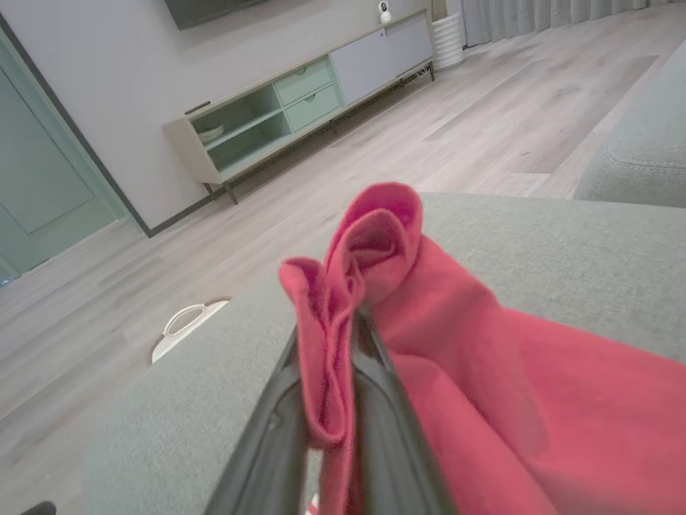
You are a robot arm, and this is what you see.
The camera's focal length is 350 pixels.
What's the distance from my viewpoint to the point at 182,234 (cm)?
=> ~193 cm
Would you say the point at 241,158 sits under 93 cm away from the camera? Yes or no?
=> no
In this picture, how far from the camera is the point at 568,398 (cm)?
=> ~15 cm
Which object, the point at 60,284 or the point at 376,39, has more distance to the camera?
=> the point at 376,39
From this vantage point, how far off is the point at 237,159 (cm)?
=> ~211 cm
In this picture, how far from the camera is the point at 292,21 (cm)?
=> ~239 cm
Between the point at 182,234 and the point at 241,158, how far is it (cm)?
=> ~56 cm
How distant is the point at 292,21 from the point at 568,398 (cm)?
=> ~279 cm
